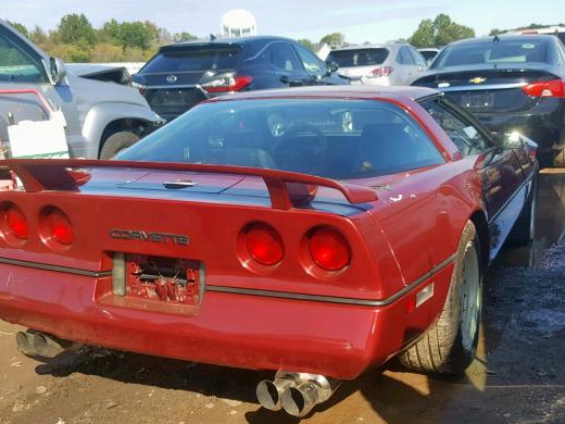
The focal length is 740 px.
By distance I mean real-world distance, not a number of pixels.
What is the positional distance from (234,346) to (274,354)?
16cm

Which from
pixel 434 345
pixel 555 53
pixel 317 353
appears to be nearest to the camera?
pixel 317 353

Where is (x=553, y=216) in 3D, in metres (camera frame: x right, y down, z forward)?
(2.47, 0.04, 6.77)

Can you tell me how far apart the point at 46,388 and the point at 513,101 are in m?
5.63

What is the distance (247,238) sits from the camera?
8.77ft

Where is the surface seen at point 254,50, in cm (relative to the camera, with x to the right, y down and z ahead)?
(-35, -204, 929)

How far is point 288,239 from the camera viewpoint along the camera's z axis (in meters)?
2.58

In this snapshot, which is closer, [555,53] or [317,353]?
[317,353]

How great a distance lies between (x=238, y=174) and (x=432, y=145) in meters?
1.45

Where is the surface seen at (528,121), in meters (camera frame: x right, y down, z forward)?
(2.50, -0.92, 7.50)

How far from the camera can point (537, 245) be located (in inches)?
230

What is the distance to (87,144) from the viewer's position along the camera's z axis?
21.9 feet

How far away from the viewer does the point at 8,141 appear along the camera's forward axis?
19.1ft

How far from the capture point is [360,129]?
362 centimetres

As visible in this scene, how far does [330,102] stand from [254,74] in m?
5.29

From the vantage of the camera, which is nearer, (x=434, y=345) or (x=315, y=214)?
(x=315, y=214)

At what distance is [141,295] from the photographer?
290 centimetres

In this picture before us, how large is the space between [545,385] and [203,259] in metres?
1.70

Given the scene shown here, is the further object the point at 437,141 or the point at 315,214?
the point at 437,141

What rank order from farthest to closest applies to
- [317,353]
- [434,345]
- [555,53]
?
[555,53] → [434,345] → [317,353]

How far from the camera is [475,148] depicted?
4.39 meters

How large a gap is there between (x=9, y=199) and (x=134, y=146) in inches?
38.8

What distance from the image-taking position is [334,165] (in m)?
3.30
